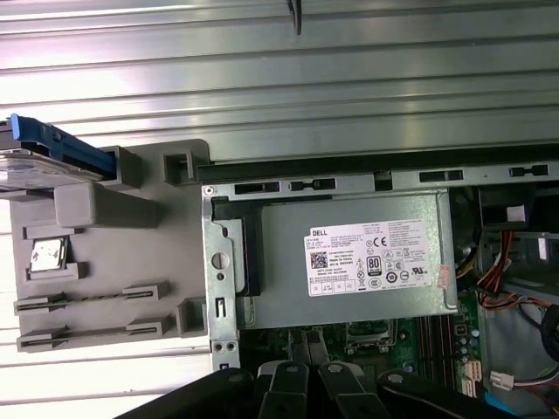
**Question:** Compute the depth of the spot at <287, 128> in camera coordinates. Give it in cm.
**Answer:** approximately 37.9 centimetres

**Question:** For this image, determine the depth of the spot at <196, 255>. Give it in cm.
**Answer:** approximately 36.7 centimetres

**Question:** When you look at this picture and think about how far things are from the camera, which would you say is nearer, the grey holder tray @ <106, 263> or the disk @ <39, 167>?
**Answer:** the disk

